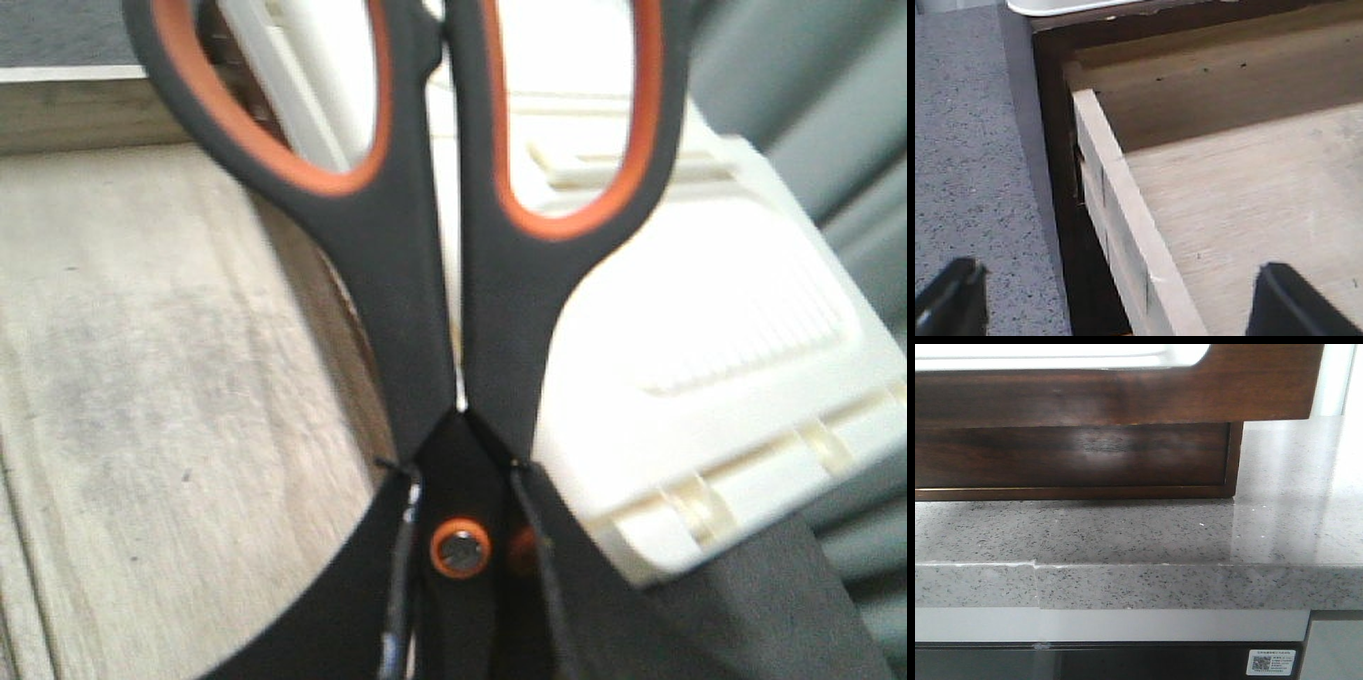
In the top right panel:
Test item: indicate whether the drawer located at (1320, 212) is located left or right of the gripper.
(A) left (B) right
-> B
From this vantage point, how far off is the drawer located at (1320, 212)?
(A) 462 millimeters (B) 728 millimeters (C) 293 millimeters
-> C
